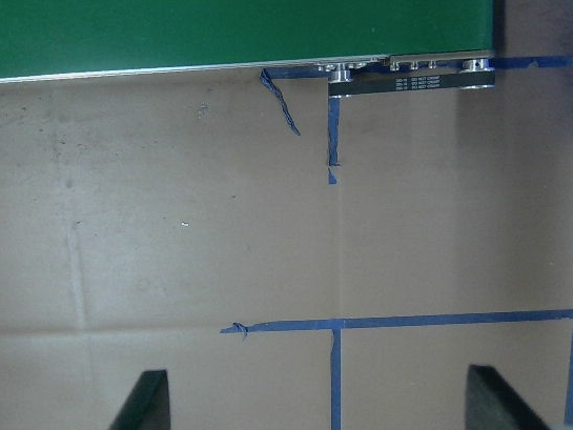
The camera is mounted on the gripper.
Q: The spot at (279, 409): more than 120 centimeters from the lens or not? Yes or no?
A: No
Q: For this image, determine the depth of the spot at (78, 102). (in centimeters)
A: Depth: 43.3 centimeters.
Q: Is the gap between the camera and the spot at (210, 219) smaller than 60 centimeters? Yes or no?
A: Yes
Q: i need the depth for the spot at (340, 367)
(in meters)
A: It's about 0.492 meters away.
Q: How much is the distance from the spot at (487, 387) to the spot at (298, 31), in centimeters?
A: Close to 29.3 centimeters.
